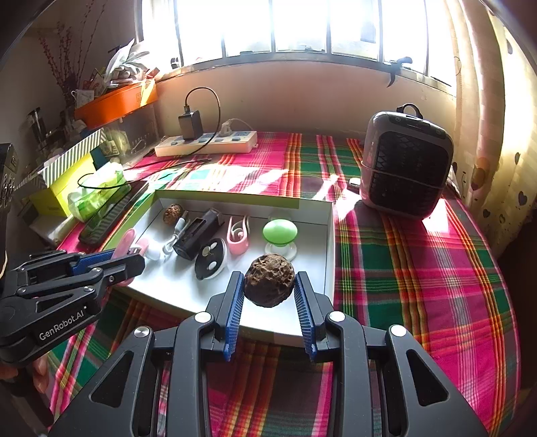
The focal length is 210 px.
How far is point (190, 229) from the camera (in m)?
0.22
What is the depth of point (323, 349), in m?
0.06
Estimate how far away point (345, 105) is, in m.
0.44
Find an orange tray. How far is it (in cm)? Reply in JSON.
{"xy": [114, 105], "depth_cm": 35.0}
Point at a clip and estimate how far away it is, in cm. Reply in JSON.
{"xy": [237, 232], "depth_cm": 22.4}
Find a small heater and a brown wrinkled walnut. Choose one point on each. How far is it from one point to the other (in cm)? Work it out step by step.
Small heater: at (407, 155), depth: about 18.6 cm
Brown wrinkled walnut: at (269, 282), depth: about 10.3 cm
Offset in the image plane: about 19.2 cm
Depth offset = 18.6 - 10.3 = 8.3 cm
Distance = sqrt(offset in the image plane^2 + depth offset^2) = sqrt(19.2^2 + 8.3^2) = 20.9 cm
